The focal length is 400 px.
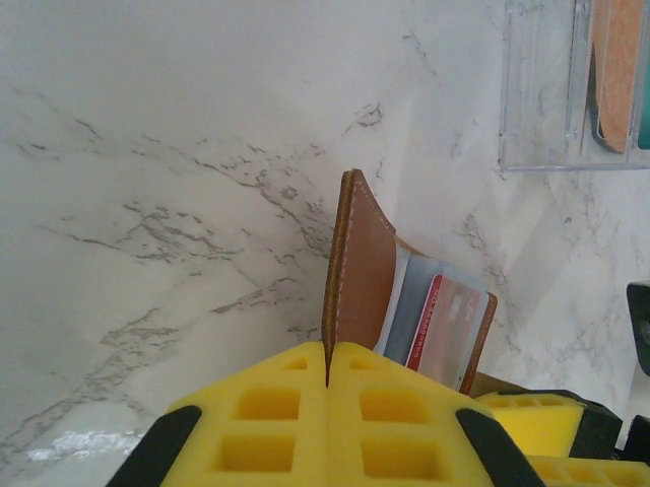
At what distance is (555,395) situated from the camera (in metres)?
0.20

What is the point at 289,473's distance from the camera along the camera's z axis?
1.96 inches

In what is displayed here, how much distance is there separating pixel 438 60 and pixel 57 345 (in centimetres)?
16.3

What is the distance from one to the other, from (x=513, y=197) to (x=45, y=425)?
0.23 meters

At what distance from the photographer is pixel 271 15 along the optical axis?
0.11m

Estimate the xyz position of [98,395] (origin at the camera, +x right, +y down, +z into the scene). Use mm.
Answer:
(-53, 36, 93)

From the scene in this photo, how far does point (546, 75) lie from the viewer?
236 millimetres

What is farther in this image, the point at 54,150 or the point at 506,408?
the point at 506,408

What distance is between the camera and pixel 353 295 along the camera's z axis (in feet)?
0.35

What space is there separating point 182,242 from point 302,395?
53 mm

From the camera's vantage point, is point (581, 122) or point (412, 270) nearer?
point (412, 270)

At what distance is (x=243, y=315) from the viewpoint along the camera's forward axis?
0.382ft

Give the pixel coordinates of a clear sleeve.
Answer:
(538, 92)

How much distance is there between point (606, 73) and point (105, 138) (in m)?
0.34

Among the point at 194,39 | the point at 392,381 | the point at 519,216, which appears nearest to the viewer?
the point at 392,381

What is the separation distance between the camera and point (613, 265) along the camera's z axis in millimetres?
405

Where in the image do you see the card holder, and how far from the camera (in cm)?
(362, 274), 11.2 cm

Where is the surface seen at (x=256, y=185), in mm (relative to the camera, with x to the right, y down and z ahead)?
(-19, -16, 114)

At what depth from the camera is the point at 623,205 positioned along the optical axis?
0.40m
